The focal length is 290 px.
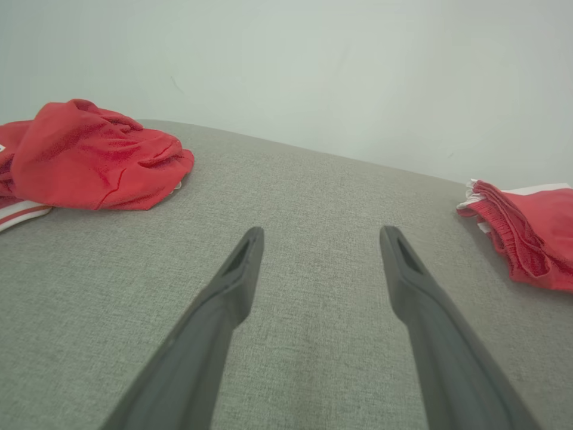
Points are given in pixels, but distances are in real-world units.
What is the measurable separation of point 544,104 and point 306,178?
1.698ft

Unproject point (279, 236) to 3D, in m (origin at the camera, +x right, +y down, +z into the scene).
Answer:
(-0.005, 0.019, 0.258)

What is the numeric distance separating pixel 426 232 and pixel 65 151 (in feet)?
1.100

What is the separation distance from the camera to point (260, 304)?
0.203 meters

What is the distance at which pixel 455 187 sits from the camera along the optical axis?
1.340 feet

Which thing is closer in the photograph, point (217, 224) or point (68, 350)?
point (68, 350)

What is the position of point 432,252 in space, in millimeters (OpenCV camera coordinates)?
(139, 36, 260)

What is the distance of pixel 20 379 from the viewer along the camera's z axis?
0.161 m

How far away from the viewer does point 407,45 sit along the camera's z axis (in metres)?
0.500

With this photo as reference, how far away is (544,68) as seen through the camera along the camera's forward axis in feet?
1.548

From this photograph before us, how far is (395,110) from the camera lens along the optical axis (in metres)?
0.556

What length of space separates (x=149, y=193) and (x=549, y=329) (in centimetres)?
35.7

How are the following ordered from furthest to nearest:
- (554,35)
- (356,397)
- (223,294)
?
(554,35)
(356,397)
(223,294)

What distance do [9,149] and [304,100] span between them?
0.457 m

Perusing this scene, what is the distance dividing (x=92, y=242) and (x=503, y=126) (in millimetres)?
679

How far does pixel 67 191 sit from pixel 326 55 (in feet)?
1.534

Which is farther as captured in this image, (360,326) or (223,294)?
(360,326)

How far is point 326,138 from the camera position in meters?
0.607

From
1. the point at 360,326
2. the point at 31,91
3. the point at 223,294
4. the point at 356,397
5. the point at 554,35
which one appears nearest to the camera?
the point at 223,294

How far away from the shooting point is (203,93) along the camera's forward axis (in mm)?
606

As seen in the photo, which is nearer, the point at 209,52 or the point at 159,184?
the point at 159,184

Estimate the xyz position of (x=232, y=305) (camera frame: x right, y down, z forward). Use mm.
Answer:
(-15, 25, 82)

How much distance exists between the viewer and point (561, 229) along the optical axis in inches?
9.82
